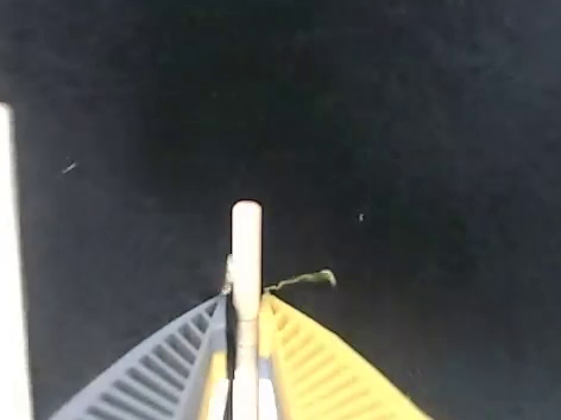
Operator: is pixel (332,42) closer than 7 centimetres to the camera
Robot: No.
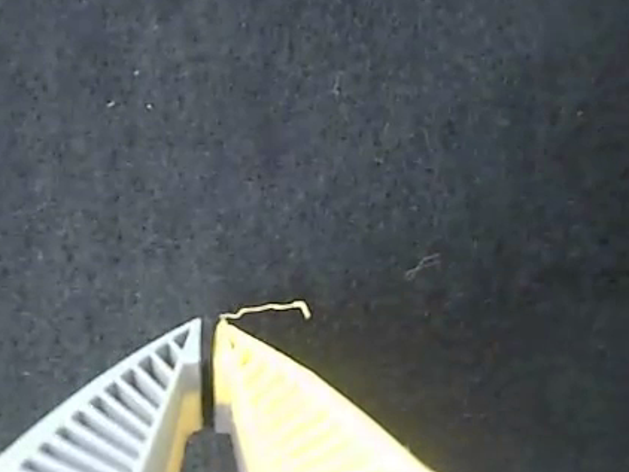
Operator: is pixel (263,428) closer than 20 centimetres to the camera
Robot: Yes.
